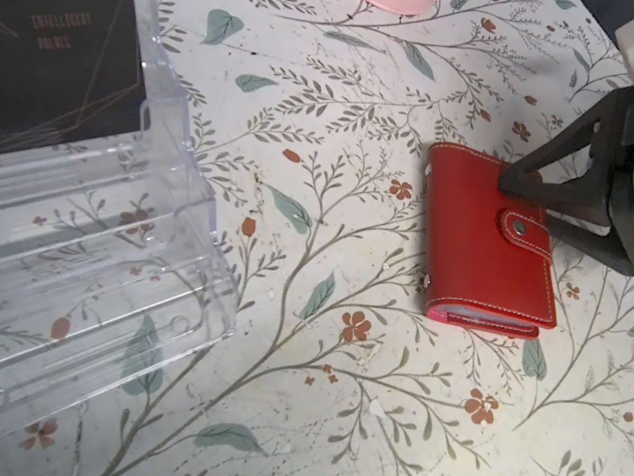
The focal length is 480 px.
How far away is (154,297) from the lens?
0.729 feet

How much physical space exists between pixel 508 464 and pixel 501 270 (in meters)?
0.10

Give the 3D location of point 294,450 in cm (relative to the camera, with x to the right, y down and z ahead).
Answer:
(-0.8, 8.3, 20.2)

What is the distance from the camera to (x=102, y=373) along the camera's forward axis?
0.20 metres

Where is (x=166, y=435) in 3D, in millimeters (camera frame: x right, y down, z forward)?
(-55, 71, 196)

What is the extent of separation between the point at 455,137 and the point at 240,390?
0.21 metres

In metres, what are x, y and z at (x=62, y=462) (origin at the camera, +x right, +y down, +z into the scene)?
(-0.086, 0.074, 0.186)

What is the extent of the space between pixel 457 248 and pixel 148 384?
0.15m

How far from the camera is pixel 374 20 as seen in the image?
35.9 cm

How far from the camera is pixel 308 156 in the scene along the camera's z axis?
283mm

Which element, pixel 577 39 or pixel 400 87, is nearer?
pixel 400 87

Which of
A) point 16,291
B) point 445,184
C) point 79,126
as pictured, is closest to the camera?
point 79,126

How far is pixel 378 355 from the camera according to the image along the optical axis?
232 millimetres

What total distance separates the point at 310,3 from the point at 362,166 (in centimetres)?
12.3

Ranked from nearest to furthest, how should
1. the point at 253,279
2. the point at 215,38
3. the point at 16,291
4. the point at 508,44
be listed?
the point at 16,291
the point at 253,279
the point at 215,38
the point at 508,44

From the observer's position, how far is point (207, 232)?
0.24 metres

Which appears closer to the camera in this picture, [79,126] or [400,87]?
[79,126]

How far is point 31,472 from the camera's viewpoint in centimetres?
18.3

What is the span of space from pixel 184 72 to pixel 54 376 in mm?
158

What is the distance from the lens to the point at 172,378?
0.21m

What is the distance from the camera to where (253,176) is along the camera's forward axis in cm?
26.6

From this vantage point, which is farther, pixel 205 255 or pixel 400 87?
pixel 400 87

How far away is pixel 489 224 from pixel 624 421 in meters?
0.14
